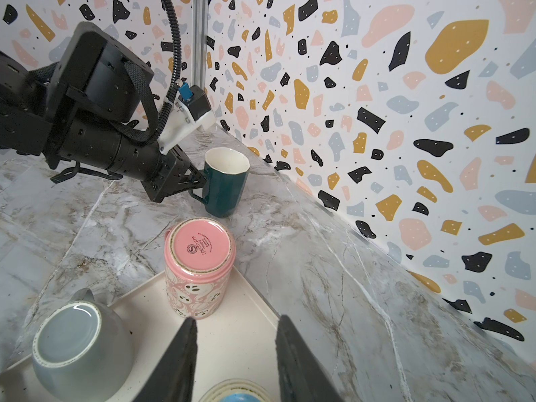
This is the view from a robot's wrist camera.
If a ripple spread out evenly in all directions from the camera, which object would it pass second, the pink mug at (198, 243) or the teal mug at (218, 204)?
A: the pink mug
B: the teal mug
B
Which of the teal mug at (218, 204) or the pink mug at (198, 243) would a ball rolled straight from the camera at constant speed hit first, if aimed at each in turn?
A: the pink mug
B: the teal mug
A
